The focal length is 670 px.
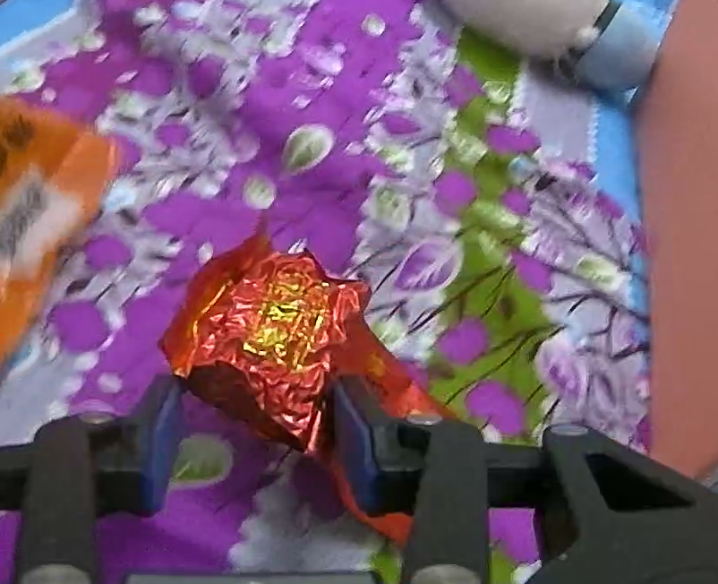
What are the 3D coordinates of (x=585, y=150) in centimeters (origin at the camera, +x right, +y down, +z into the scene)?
(14.2, -8.4, 38.9)

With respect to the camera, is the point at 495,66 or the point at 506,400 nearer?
the point at 506,400

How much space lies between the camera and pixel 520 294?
24.2 cm

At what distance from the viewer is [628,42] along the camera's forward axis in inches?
15.65

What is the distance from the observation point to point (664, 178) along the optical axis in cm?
33.1

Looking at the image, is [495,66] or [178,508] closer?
[178,508]

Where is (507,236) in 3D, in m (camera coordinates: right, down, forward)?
(0.068, -0.024, 0.296)

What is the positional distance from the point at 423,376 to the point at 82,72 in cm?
21.5

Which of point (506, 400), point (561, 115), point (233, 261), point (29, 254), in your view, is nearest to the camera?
point (233, 261)

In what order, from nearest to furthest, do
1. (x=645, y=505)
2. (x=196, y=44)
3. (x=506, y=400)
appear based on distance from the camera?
(x=645, y=505) < (x=506, y=400) < (x=196, y=44)

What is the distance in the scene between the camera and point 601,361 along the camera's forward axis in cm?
25.5

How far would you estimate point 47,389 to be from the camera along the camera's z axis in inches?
7.13

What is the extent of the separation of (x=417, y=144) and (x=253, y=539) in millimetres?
210

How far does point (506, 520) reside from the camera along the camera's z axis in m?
0.196

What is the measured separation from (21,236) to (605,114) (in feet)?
1.227

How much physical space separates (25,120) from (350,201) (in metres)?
0.127

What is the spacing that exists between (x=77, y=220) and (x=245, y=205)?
0.263 feet

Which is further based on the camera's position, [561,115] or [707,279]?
[561,115]

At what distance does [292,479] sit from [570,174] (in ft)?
0.718

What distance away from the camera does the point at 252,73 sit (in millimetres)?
305

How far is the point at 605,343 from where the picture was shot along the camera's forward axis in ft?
0.878

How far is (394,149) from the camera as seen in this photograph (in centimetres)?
31.4

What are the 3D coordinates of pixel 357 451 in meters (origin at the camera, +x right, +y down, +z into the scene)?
(0.000, 0.026, 0.107)
